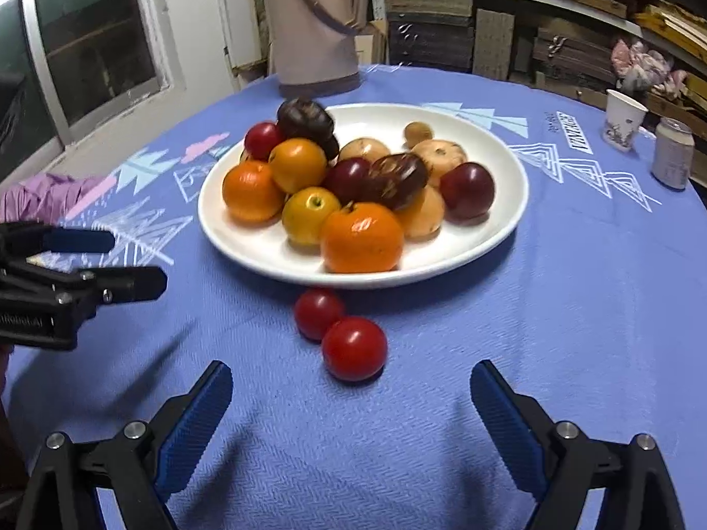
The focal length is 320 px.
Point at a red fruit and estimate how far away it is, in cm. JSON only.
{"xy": [354, 348], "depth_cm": 13.6}
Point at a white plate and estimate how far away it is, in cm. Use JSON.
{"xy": [262, 250], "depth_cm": 20.9}
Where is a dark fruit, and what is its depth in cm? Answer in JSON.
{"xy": [468, 187], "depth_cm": 18.8}
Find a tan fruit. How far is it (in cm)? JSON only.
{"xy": [422, 217], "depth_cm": 18.8}
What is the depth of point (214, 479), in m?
0.118
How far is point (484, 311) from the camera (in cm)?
17.1
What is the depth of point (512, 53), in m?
1.035
